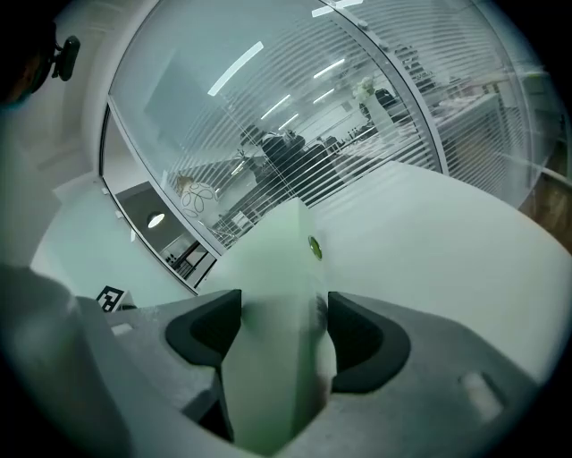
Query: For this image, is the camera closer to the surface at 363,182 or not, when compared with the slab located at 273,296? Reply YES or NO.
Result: NO.
